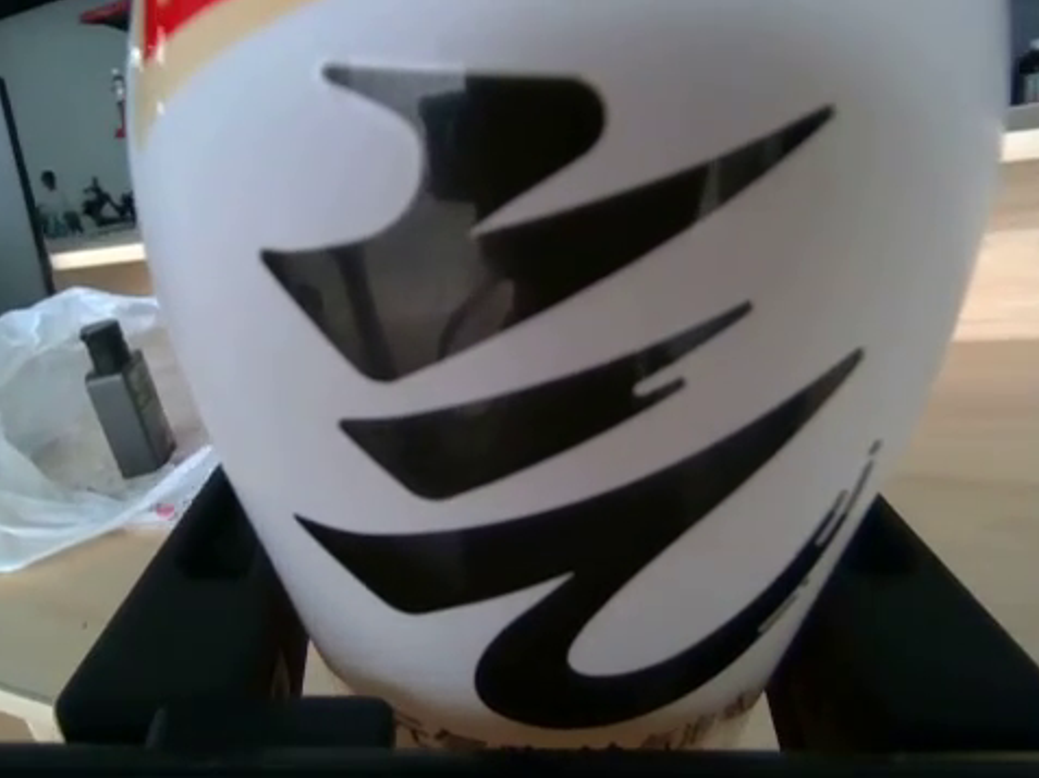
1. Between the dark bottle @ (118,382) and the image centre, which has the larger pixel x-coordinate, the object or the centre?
the centre
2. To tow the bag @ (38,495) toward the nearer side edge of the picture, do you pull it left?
yes
